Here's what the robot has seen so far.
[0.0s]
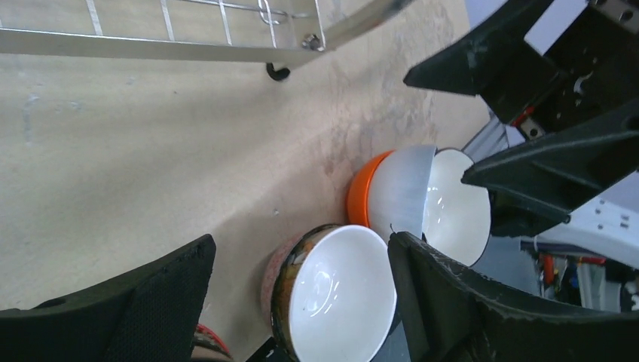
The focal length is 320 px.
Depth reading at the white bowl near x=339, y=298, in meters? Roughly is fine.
0.31
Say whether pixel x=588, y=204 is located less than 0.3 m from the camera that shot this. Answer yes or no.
No
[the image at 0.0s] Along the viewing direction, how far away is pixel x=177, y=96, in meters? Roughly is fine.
0.24
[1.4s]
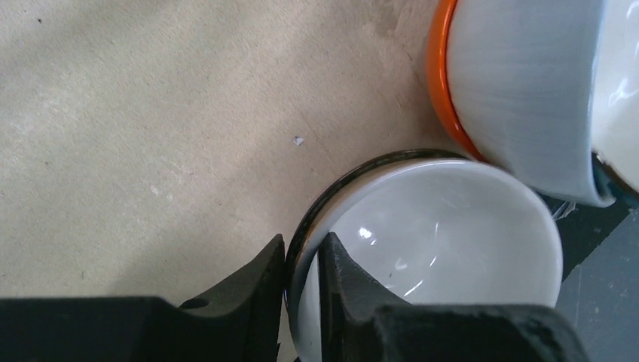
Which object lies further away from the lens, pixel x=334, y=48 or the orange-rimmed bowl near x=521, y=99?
pixel x=334, y=48
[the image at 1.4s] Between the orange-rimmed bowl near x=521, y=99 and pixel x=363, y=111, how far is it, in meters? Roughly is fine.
0.10
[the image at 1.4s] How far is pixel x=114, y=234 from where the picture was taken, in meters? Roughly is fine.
0.18
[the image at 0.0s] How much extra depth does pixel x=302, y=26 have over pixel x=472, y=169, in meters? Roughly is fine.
0.07
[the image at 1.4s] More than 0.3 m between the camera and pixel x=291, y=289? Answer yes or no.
No
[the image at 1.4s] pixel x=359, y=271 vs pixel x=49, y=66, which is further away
pixel x=49, y=66
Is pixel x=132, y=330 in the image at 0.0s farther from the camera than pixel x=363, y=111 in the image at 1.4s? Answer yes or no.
No
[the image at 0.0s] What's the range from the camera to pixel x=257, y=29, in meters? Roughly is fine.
0.29
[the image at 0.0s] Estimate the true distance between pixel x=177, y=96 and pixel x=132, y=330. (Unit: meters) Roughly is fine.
0.20
